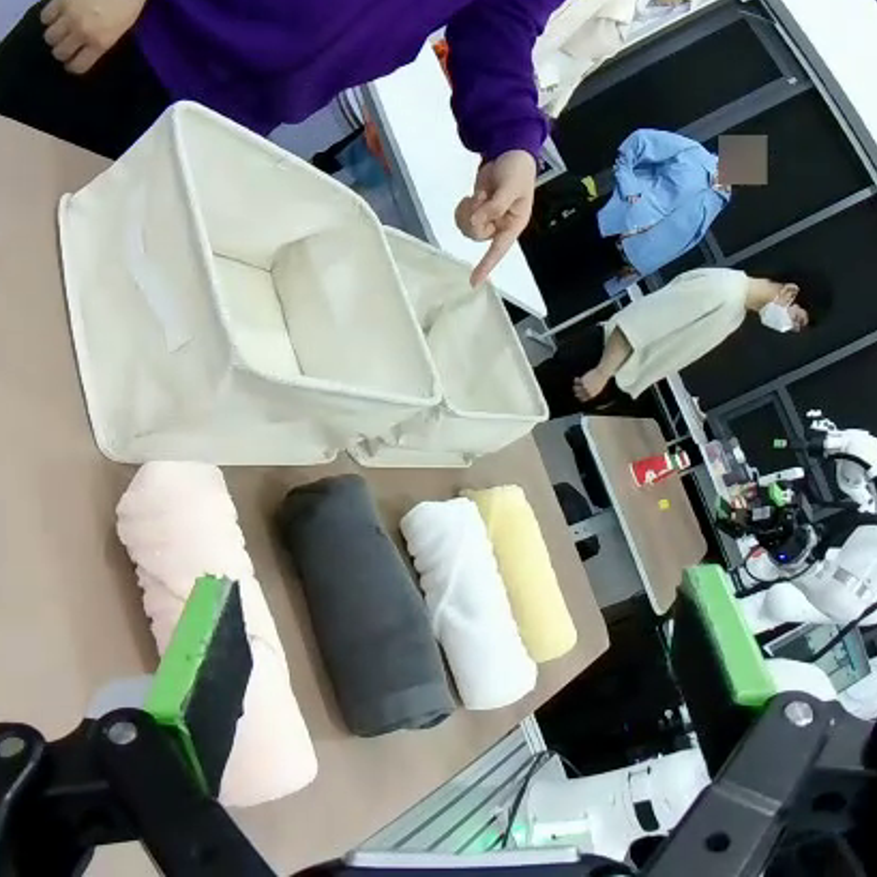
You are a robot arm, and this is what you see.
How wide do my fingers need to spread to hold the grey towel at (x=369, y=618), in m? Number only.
0.086
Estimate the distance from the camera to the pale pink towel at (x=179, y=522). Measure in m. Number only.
0.439
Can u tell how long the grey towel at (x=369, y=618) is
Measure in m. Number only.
0.199
